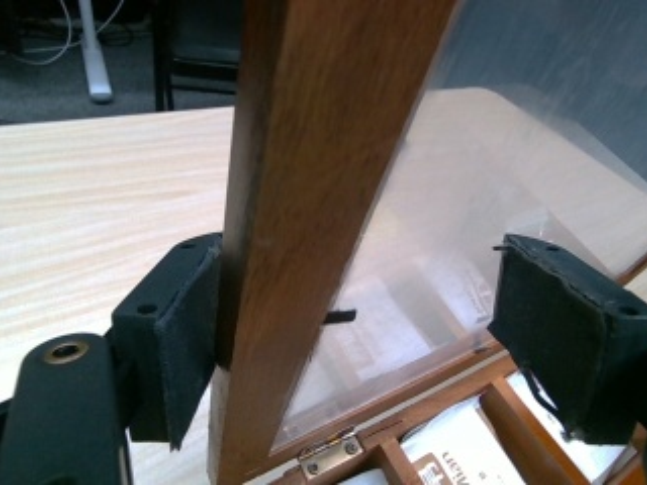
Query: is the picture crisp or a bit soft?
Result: a bit soft and grainy
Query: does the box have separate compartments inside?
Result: yes, it does
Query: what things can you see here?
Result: wooden box with clear lid, packets, gripper fingers, table, chair
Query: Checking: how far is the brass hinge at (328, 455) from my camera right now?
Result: Approx. 16.0 cm.
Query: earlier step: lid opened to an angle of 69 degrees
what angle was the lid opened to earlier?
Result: the lid was opened to 69 degrees.
